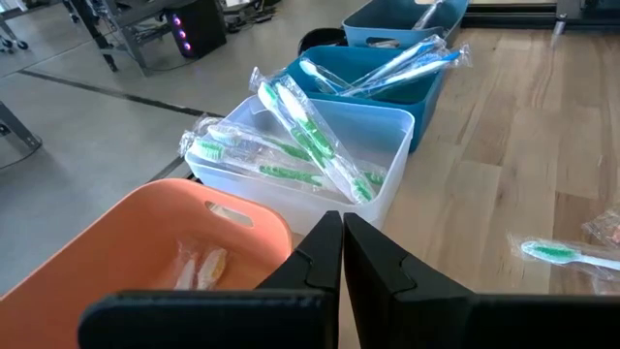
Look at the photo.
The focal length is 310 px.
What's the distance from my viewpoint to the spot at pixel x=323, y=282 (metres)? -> 0.061
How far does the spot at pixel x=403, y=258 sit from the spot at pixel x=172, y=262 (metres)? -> 0.244
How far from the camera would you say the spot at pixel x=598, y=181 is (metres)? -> 0.277
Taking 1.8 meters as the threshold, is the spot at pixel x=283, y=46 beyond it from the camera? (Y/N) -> Y
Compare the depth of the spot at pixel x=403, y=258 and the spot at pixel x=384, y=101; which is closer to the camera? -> spot at pixel x=403, y=258
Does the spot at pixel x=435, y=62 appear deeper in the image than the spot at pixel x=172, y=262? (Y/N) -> Y
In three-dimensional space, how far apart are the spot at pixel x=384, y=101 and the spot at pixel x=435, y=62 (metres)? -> 0.072
